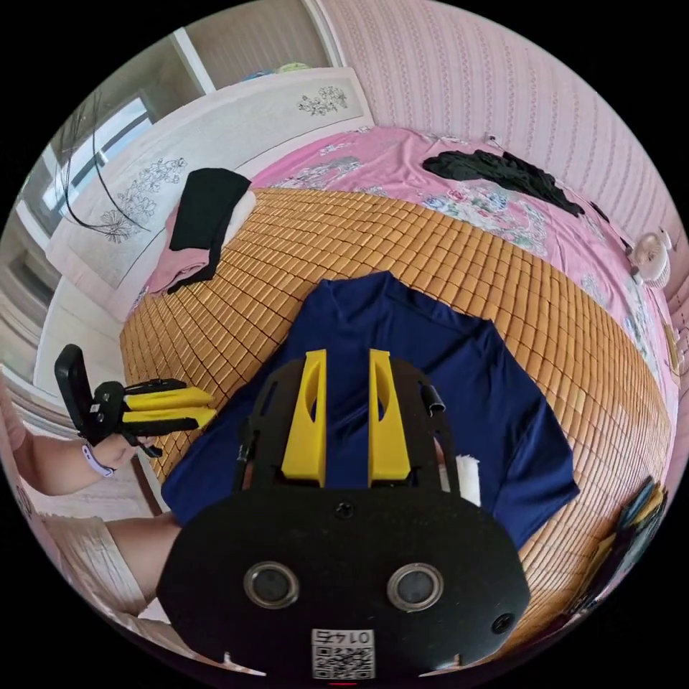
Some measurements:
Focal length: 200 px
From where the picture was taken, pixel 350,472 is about 232mm away.
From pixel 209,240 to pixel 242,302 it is 273mm.
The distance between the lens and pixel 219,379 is 329mm.
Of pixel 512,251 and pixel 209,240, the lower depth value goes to pixel 512,251.
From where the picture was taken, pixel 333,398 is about 274mm away.
